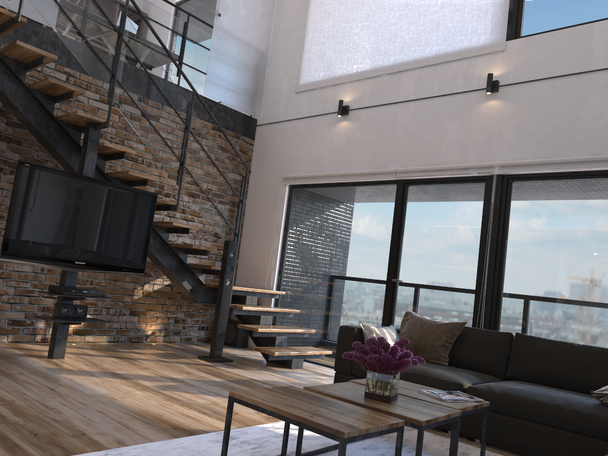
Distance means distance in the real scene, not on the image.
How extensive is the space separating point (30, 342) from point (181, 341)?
171cm

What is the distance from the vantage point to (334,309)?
5.78 m

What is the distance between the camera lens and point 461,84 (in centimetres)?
509

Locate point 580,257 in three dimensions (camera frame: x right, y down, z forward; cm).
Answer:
(223, 18, 425)

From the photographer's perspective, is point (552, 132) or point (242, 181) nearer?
point (552, 132)

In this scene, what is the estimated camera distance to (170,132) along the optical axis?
489 cm

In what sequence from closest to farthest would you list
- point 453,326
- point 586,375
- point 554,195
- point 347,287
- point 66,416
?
point 66,416 < point 586,375 < point 453,326 < point 554,195 < point 347,287

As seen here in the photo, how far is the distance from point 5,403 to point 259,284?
3766mm

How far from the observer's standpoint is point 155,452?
244 centimetres

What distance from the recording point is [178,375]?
4279 mm

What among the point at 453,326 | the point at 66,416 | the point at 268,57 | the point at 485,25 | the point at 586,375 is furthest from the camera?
the point at 268,57

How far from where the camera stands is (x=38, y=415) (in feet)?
9.16

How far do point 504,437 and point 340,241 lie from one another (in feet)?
9.96

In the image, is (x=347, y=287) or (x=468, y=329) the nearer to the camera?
(x=468, y=329)

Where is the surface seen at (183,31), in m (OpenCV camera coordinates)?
(-1.43, -2.42, 6.21)

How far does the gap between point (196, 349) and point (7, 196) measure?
2.44 m

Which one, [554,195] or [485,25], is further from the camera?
[485,25]

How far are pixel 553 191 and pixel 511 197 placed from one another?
35 centimetres

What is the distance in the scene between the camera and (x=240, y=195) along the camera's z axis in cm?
555

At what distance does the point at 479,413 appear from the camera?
3.29 metres

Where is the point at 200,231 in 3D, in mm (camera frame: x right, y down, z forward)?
(-1247, -59, 6375)

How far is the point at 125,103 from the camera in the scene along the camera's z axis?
179 inches

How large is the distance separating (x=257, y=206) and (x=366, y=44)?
7.70ft
